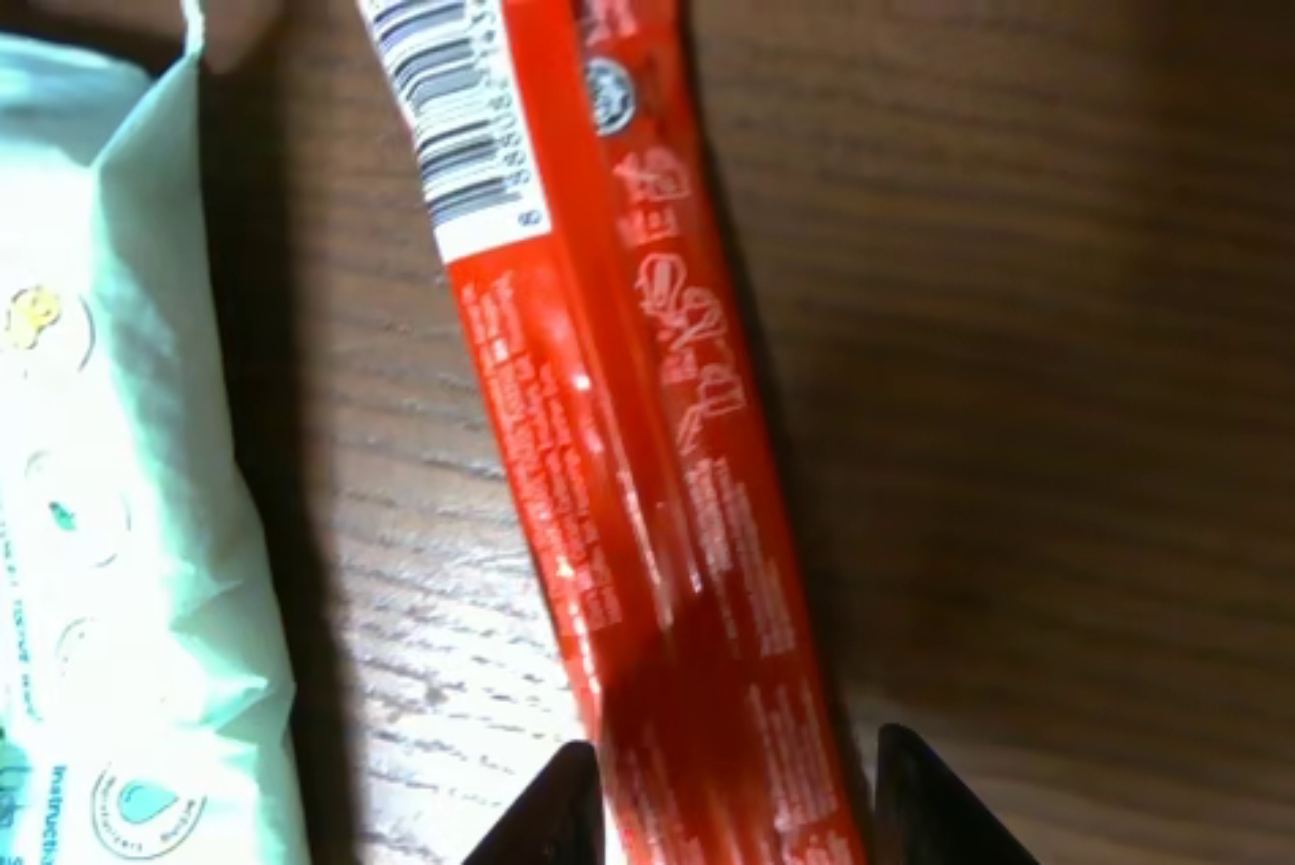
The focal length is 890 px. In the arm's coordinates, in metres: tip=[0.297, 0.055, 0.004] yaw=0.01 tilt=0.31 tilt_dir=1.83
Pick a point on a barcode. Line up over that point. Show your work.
Barcode: at (459, 96)
Where the gripper would land: (720, 783)
Offset right in the image ~ -0.028 m
Offset up in the image ~ 0.076 m
Image right, in the arm's axes = (cos(yaw), sin(yaw)) = (cos(0.01), sin(0.01)) = (1.000, 0.010)
Image up, in the arm's axes = (-sin(yaw), cos(yaw)) = (-0.010, 1.000)
Move = offset right * image right + offset up * image up = -0.028 * (1.000, 0.010) + 0.076 * (-0.010, 1.000) = (-0.029, 0.076) m
Goal = tip + move = (0.297, 0.055) + (-0.029, 0.076) = (0.268, 0.131) m
Distance to move = sqrt((-0.029)**2 + 0.076**2) = 0.081 m
Lined up before the move (within 0.02 m)? 0.081 >= 0.02, so no
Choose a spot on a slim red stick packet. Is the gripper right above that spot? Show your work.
Slim red stick packet: at (631, 410)
Where the gripper would land: (720, 783)
Offset right in the image ~ -0.010 m
Offset up in the image ~ 0.043 m
Image right, in the arm's axes = (cos(yaw), sin(yaw)) = (cos(0.01), sin(0.01)) = (1.000, 0.010)
Image up, in the arm's axes = (-sin(yaw), cos(yaw)) = (-0.010, 1.000)
Move = offset right * image right + offset up * image up = -0.010 * (1.000, 0.010) + 0.043 * (-0.010, 1.000) = (-0.010, 0.043) m
Goal = tip + move = (0.297, 0.055) + (-0.010, 0.043) = (0.287, 0.098) m
Distance to move = sqrt((-0.010)**2 + 0.043**2) = 0.044 m
Lined up (within 0.02 m)? 0.044 >= 0.02, so no
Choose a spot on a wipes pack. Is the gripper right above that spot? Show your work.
Wipes pack: at (44, 549)
Where the gripper would land: (720, 783)
Offset right in the image ~ -0.071 m
Offset up in the image ~ 0.029 m
Image right, in the arm's axes = (cos(yaw), sin(yaw)) = (cos(0.01), sin(0.01)) = (1.000, 0.010)
Image up, in the arm's axes = (-sin(yaw), cos(yaw)) = (-0.010, 1.000)
Move = offset right * image right + offset up * image up = -0.071 * (1.000, 0.010) + 0.029 * (-0.010, 1.000) = (-0.071, 0.028) m
Goal = tip + move = (0.297, 0.055) + (-0.071, 0.028) = (0.226, 0.083) m
Distance to move = sqrt((-0.071)**2 + 0.028**2) = 0.076 m
Lined up (within 0.02 m)? 0.076 >= 0.02, so no
